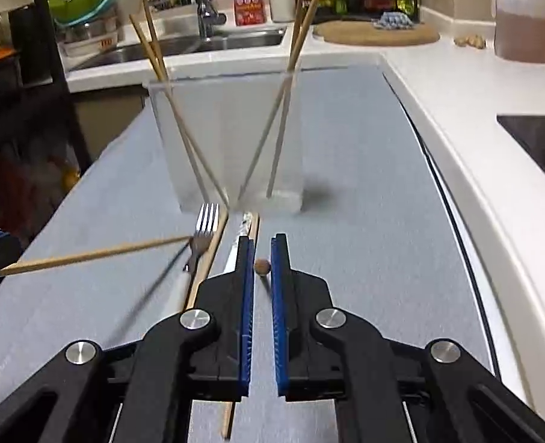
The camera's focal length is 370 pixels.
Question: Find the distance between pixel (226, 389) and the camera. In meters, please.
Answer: Approx. 0.073 meters.

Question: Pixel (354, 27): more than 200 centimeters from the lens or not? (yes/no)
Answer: No.

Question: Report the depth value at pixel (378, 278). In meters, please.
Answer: Approx. 0.307 meters.

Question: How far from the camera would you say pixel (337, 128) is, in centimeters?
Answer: Approx. 53.4 centimeters.

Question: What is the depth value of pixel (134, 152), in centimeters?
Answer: Approx. 54.4 centimeters.

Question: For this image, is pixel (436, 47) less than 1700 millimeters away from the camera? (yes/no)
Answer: Yes.

